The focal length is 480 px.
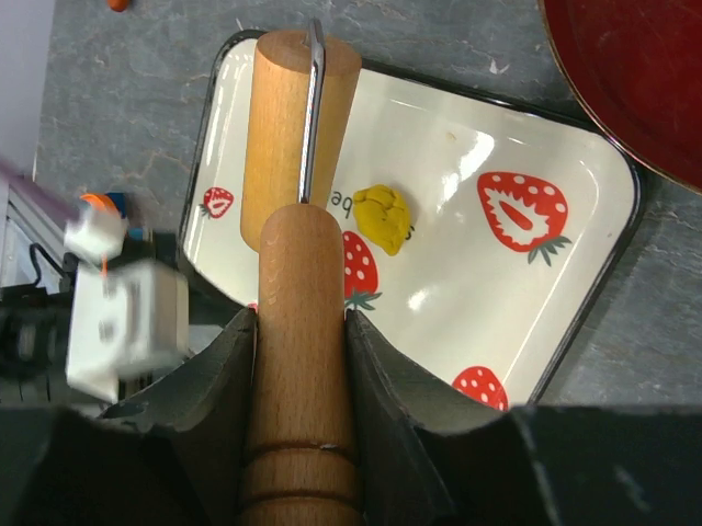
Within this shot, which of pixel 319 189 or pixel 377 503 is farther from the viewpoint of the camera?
pixel 319 189

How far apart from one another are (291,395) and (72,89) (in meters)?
0.645

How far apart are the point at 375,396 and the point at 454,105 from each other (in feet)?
0.893

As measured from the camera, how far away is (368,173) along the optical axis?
36.2 cm

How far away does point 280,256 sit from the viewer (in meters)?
0.141

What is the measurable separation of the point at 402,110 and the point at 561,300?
6.52 inches

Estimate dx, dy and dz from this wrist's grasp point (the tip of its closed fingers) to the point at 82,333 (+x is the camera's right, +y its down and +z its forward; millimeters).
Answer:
(-99, 13, 43)

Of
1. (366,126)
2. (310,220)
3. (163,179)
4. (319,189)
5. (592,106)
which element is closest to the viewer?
(310,220)

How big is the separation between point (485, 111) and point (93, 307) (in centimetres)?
25.5

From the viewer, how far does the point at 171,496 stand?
5.8 centimetres

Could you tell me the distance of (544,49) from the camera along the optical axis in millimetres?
292

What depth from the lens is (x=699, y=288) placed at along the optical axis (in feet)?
0.880

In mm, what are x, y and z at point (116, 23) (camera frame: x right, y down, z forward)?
(-268, -275, 517)

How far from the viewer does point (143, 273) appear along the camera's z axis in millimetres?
193

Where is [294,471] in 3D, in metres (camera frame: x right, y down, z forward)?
(-0.012, 0.043, 0.097)

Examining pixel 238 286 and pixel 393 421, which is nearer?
pixel 393 421

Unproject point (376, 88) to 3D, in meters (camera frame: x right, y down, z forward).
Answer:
(0.018, -0.128, 0.349)

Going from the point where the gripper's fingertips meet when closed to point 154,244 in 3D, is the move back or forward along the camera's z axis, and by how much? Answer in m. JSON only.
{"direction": "forward", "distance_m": 0.054}

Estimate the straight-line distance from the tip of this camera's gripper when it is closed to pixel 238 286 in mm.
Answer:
319

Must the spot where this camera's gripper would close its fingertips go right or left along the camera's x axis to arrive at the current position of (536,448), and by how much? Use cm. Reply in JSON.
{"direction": "right", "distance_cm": 3.0}

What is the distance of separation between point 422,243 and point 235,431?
0.859 feet

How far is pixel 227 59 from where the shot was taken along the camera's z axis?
1.351ft

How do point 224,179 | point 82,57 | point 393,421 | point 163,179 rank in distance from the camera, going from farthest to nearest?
point 82,57 → point 163,179 → point 224,179 → point 393,421

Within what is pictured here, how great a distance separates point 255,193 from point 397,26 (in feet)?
0.696

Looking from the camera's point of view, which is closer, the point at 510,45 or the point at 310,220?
the point at 310,220

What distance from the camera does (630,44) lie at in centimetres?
26.6

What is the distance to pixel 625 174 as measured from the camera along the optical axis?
0.890ft
